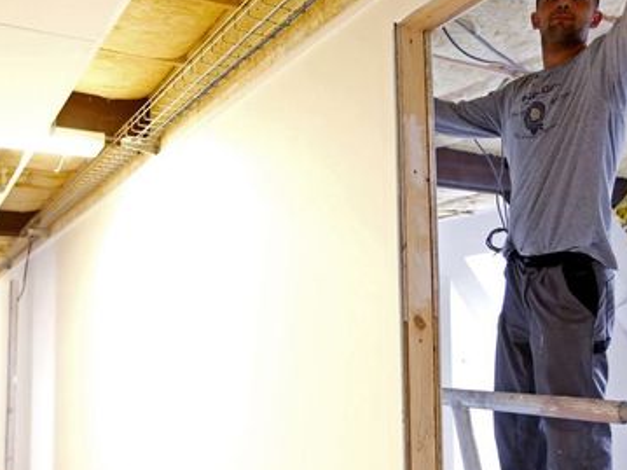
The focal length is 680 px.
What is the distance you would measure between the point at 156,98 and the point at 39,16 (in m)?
1.01

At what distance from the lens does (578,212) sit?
5.22 ft

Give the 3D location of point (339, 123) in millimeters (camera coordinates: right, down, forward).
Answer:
(62, -259, 1605)

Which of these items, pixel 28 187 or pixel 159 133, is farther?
pixel 28 187

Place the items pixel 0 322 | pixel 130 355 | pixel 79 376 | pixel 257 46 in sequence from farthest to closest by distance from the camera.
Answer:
pixel 0 322 > pixel 79 376 > pixel 130 355 > pixel 257 46

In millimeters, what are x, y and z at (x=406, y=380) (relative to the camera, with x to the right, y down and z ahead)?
(182, 285, 1323)

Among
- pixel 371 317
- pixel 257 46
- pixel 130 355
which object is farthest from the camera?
pixel 130 355

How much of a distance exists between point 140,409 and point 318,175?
66.1 inches

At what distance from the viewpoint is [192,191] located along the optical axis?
2501 millimetres

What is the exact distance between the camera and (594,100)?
1.56 m

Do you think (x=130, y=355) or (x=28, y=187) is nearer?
(x=130, y=355)

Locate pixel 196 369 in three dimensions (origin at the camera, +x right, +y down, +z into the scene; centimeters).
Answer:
(-40, 46, 234)

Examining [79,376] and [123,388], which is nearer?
[123,388]

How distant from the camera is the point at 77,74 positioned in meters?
2.05

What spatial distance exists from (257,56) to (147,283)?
1224 millimetres

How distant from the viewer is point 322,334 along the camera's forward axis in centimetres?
161

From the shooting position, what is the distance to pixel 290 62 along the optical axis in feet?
6.11

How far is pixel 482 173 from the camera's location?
3.72 m

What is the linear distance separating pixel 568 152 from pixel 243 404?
44.5 inches

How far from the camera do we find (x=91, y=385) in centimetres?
373

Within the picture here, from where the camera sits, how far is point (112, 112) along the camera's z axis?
3.15m

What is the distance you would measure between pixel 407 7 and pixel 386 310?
61cm

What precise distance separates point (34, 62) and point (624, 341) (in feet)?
13.0
